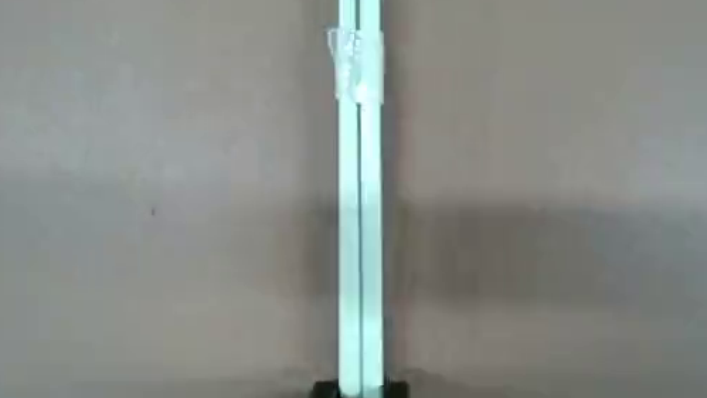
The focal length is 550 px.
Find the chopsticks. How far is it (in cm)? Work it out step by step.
Location: (359, 170)
Edges: (338, 255), (382, 255)
Apparent size = 382 - 338 = 44 px
Real size: about 1.2 cm
Depth = focal length * real size / apparent size = 550 * 1.2 / 44 = 15.0 cm
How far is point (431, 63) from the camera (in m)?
0.168
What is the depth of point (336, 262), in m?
0.170
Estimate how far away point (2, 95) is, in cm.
16.3
